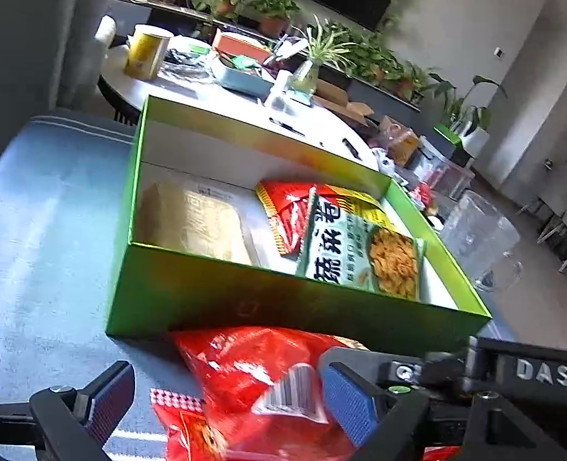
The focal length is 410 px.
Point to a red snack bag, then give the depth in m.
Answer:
[258, 389], 0.155 m

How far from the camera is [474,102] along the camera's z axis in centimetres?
317.2

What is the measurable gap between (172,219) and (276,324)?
10.2 centimetres

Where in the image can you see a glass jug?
(483, 242)

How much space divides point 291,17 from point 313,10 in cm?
15.7

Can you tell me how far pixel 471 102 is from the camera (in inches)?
123.48

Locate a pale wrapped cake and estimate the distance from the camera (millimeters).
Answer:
(194, 223), 277 millimeters

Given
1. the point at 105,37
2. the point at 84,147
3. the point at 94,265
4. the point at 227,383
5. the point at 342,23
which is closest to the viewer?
the point at 227,383

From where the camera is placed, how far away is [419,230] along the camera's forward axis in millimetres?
387

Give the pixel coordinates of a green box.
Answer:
(281, 299)

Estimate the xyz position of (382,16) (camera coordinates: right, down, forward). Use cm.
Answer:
(72.4, -149.0, 251.8)

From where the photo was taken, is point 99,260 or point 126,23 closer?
point 99,260

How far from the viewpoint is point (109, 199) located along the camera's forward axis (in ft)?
0.982

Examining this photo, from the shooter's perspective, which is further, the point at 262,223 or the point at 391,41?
the point at 391,41

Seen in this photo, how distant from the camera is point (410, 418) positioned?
0.082 m

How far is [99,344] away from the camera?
0.199 m

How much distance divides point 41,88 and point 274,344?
0.433 meters

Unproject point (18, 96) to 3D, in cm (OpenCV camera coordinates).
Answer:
(-31.3, -17.5, 40.4)

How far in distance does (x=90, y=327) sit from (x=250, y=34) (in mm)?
2271

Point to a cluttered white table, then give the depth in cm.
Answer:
(224, 95), 96.4 cm

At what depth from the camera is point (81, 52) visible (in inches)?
19.67

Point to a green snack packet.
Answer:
(363,249)

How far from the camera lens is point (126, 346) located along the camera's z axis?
20.6 cm
